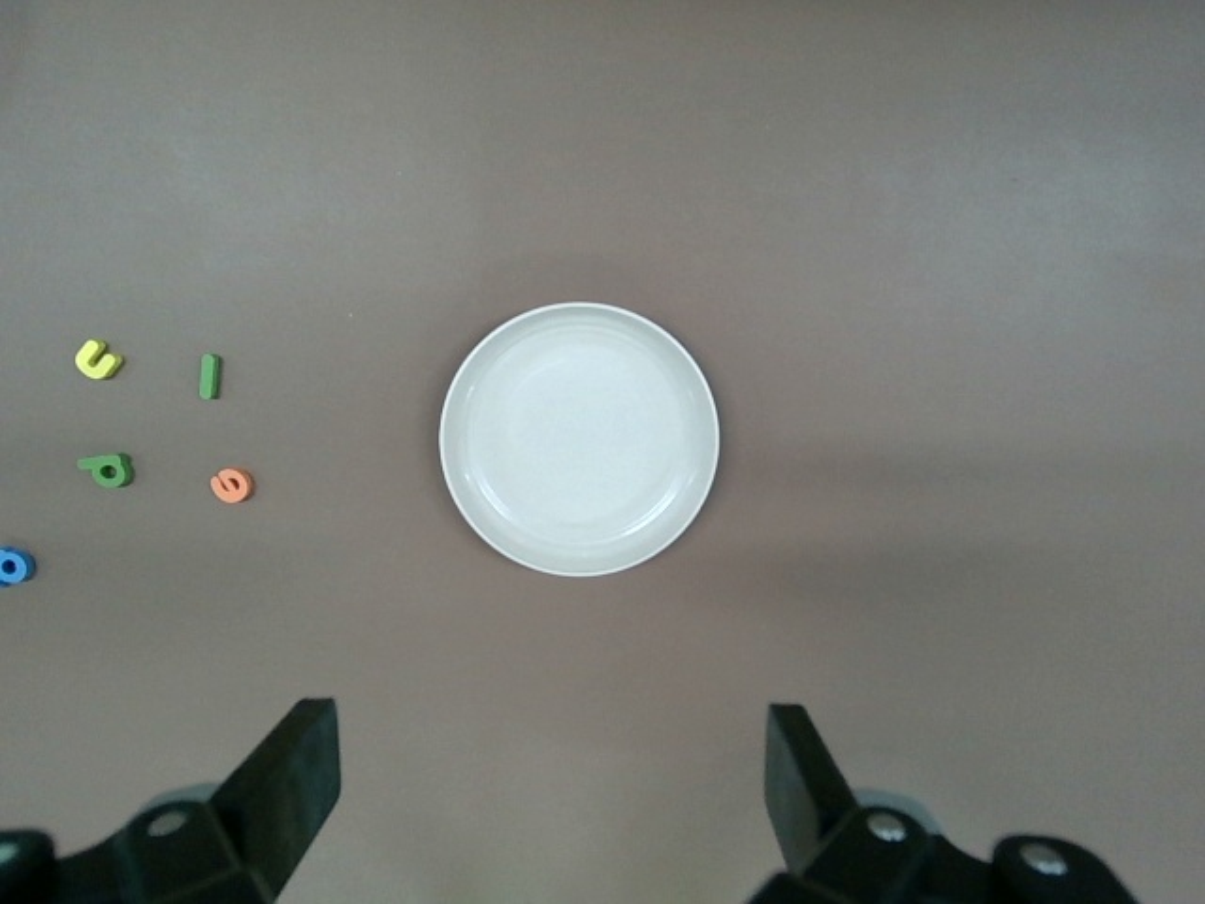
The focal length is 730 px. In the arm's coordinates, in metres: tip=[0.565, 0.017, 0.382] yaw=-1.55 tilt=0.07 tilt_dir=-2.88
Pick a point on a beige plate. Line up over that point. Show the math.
Beige plate: pixel (578, 437)
Spot straight below the gripper: (578, 442)
Error right in the picture ≈ 0.001 m
Error up in the picture ≈ 0.004 m
Picture right, in the arm's axes = (cos(yaw), sin(yaw)) = (cos(-1.55), sin(-1.55)) = (0.021, -1.000)
Picture up, in the arm's axes = (-sin(yaw), cos(yaw)) = (1.000, 0.021)
Move = error right × picture right + error up × picture up = 0.001 × (0.021, -1.000) + 0.004 × (1.000, 0.021) = (0.004, -0.001) m
Target = tip + move = (0.565, 0.017) + (0.004, -0.001) = (0.569, 0.016) m
Distance to move = √(0.004² + (-0.001)²) = 0.004 m
Lined up before the move (within 0.02 m)? 0.004 < 0.02, so yes
